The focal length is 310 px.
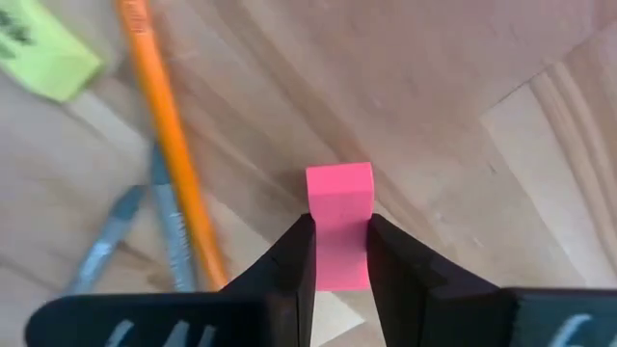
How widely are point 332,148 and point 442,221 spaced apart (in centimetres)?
5.4

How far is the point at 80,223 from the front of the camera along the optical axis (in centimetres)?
12.1

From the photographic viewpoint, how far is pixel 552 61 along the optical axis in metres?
0.095

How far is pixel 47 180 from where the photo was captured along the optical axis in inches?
4.42

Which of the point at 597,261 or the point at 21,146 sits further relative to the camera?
the point at 597,261

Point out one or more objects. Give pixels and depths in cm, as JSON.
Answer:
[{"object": "orange pencil", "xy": [173, 145], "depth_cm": 9.9}]

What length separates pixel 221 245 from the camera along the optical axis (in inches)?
5.00

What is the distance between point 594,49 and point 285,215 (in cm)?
11.3

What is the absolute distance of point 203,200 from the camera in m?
0.117

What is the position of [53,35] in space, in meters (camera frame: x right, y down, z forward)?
(-0.074, -0.040, 0.088)

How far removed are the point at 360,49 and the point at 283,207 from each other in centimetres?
6.1

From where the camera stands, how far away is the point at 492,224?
124 millimetres

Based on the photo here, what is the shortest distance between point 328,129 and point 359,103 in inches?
0.51

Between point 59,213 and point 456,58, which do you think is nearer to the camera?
point 456,58

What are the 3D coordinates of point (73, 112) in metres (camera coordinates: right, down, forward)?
(-0.078, -0.020, 0.101)

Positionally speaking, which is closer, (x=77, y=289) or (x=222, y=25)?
(x=222, y=25)

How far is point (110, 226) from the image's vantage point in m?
0.120

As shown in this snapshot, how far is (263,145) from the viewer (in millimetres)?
107
